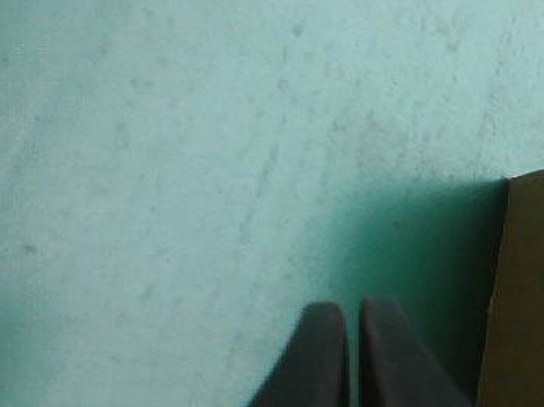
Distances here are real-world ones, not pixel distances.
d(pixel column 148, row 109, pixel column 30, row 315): 6.7 centimetres.
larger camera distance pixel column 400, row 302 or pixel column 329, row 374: Pixel column 400, row 302.
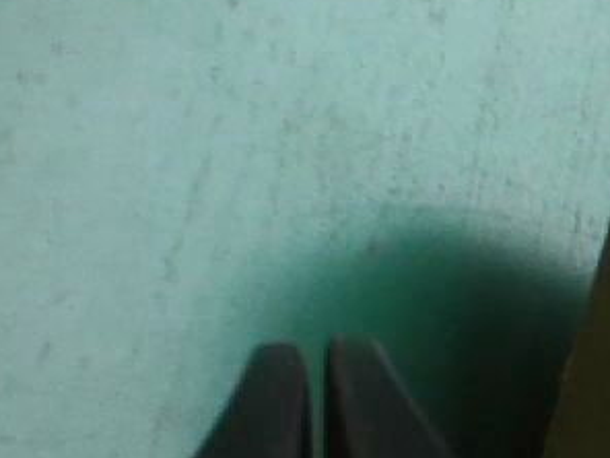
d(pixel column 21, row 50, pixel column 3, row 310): 5.9 centimetres.
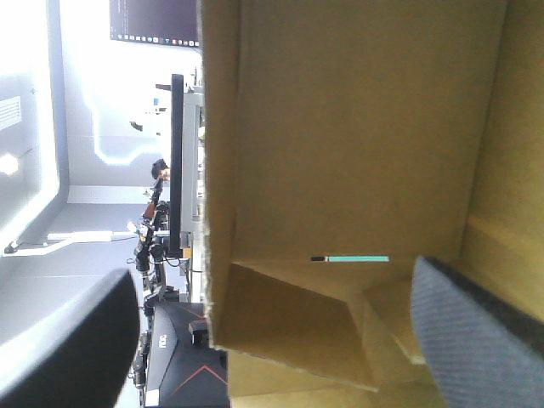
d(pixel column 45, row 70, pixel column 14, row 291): 223.9 centimetres.
